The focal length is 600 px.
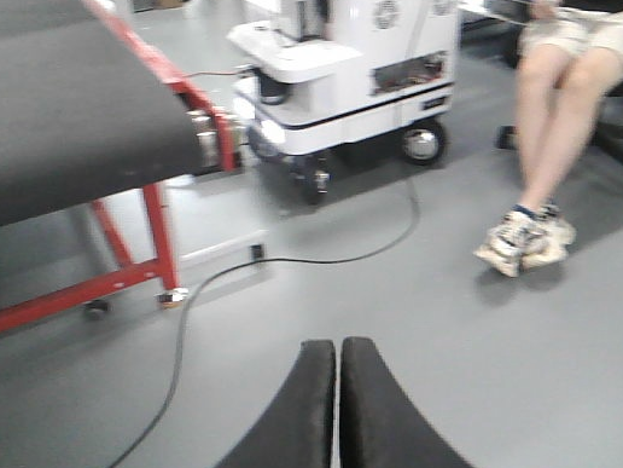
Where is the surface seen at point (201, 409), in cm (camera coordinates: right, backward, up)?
(-25.5, -140.1, -40.7)

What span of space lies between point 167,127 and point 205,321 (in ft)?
2.889

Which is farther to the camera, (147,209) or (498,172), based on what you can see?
(498,172)

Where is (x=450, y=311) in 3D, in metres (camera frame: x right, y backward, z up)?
(0.383, -1.625, -0.213)

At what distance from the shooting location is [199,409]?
55.16 inches

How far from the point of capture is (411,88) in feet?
6.787

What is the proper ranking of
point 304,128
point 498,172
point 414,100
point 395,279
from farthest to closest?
point 498,172 → point 414,100 → point 304,128 → point 395,279

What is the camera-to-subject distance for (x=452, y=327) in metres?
1.576

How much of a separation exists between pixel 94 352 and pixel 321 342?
62.63 inches

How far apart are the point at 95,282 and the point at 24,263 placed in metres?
0.461

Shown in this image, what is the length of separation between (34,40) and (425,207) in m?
1.337

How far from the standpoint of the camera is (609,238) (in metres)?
1.861

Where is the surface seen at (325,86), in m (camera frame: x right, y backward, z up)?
(0.045, -1.895, 0.469)

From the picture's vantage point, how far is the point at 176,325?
1643 millimetres

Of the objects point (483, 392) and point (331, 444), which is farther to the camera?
point (483, 392)

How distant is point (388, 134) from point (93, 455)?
59.79 inches

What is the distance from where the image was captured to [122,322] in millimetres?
1664

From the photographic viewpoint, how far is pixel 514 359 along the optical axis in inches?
57.72

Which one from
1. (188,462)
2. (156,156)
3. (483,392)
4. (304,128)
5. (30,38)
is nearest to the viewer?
(156,156)

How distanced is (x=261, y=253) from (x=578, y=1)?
1.274 m

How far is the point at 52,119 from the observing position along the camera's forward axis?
872mm

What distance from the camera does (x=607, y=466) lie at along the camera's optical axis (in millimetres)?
1212
